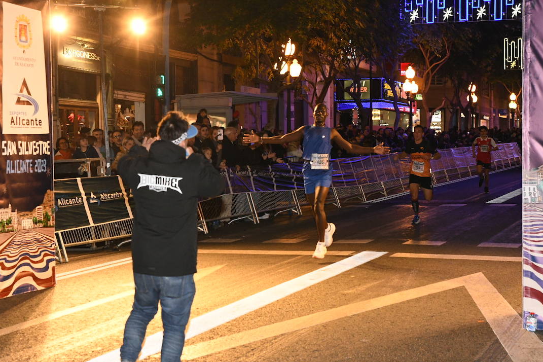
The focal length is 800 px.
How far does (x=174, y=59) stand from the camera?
31.4 m

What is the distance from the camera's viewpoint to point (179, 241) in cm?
517

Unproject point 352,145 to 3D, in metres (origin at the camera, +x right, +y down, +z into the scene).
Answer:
(1.15, -0.51, 11.38)

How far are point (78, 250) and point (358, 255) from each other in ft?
14.6

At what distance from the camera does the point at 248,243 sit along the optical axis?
12896 mm

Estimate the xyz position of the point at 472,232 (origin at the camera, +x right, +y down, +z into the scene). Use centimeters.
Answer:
(344, 89, 1358)

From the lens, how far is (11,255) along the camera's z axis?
8.72 metres

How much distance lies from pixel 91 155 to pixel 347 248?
550 centimetres

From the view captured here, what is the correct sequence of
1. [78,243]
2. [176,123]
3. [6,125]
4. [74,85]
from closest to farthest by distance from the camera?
[176,123] → [6,125] → [78,243] → [74,85]

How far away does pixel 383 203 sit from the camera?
66.0 feet

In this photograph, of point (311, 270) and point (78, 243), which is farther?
point (78, 243)

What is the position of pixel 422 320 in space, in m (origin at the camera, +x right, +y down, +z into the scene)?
(1.35, 1.24, 7.09)

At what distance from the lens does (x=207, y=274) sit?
31.6 feet

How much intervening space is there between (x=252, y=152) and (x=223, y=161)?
1.01 m

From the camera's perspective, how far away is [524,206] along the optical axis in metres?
6.79

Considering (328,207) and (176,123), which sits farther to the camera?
(328,207)

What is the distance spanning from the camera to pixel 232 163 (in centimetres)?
1659

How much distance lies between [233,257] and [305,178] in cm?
149

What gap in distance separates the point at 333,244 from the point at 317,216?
5.01 feet

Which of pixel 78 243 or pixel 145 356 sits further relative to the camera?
pixel 78 243

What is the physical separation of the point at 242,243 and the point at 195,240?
24.8 ft

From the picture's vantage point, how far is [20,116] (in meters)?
8.78

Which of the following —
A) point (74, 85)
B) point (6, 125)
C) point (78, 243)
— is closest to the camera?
point (6, 125)
